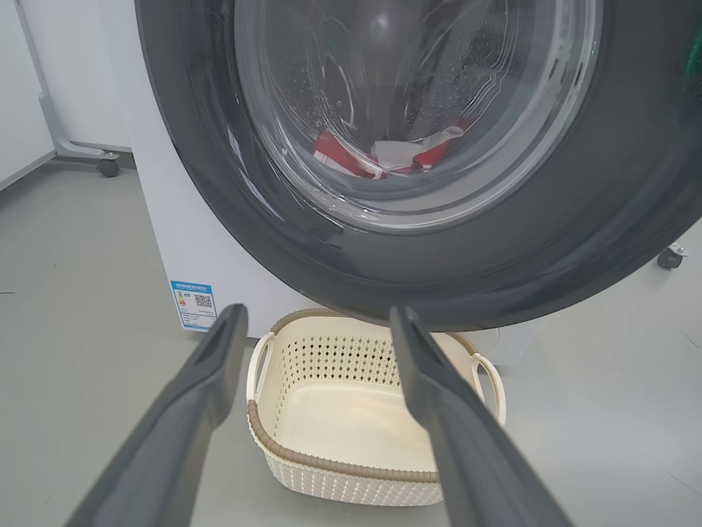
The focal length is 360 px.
The depth of pixel (305, 389) minus the depth of pixel (376, 184) comes out to 11 cm.
The depth of pixel (51, 112) minus the depth of pixel (570, 457) comes out to 46 cm.
Given pixel (75, 427) and pixel (202, 179), the farther one from the lens is pixel (75, 427).
The z-distance from the camera to pixel (210, 486) is 44 cm.
As the crow flies, pixel (305, 389) to pixel (75, 427) is 34 cm.
Measured in 3D, the distance from pixel (202, 179) to pixel (210, 486) is 39 cm.
